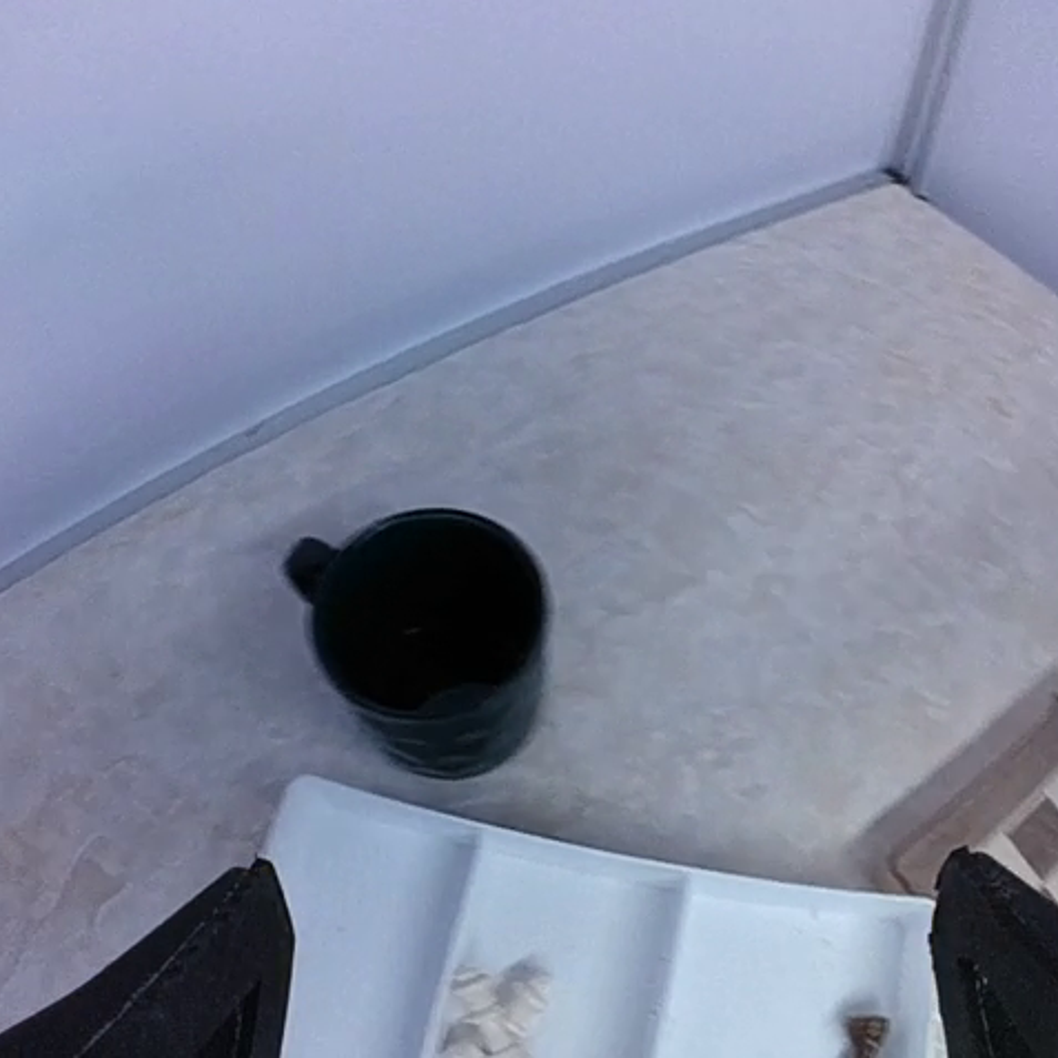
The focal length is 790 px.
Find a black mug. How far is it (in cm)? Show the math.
Position in the image: (429, 637)
Opposite edges: (397, 513), (469, 774)
Apparent size = √((469 - 397)² + (774 - 513)²) = 271 px
Physical size ≈ 10.9 cm
Distance from the camera = focal length · physical size / apparent size = 790 · 10.9 / 271 = 31.8 cm
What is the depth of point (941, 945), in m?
0.089
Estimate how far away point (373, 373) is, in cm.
48.0
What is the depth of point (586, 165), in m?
0.487
